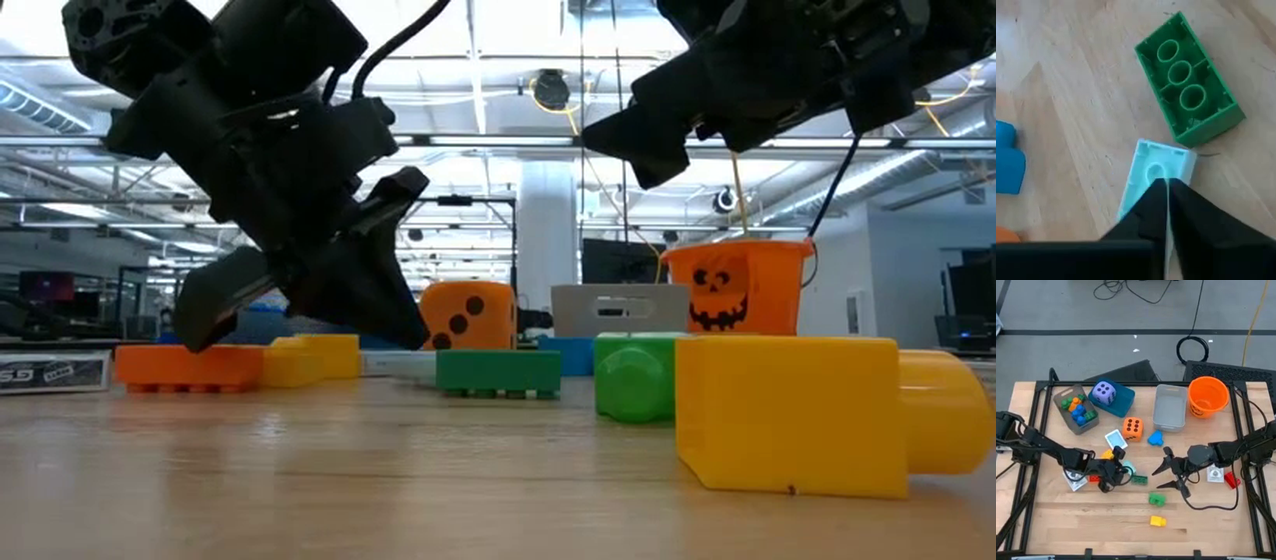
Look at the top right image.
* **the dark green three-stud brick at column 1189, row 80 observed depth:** 12.0 centimeters
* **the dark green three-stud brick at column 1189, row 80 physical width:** 3.0 centimeters
